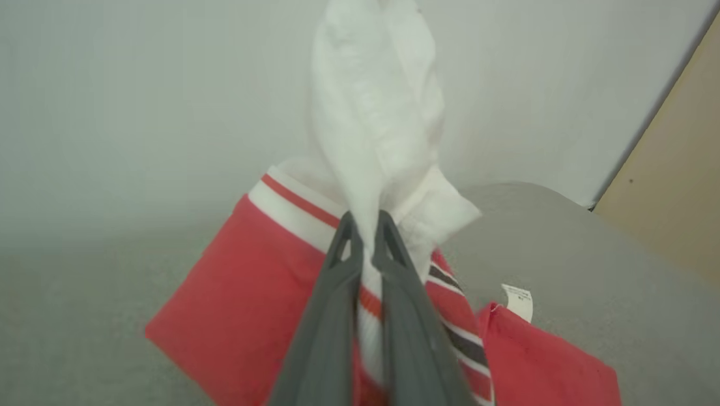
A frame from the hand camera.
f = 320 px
Question: In terms of distance from the camera, does the point at (160, 229) exceed the point at (59, 167)?
1) No 2) Yes
Answer: 2)

Question: From this vantage point, how far off is the point at (484, 57)?
1) 36.9 cm 2) 57.4 cm 3) 23.7 cm 4) 89.4 cm
Answer: 2)

Question: How far back from the point at (654, 348) is the point at (293, 37) along the optical axis?
1) 5.2 cm 2) 8.4 cm 3) 13.8 cm
Answer: 2)

Question: Check whether the distance from the camera to the point at (616, 395) exceeds 20 cm.
1) Yes 2) No
Answer: 1)

Question: From the camera, how far is the point at (541, 10)?
1) 58.3 cm 2) 82.4 cm 3) 116.3 cm
Answer: 1)

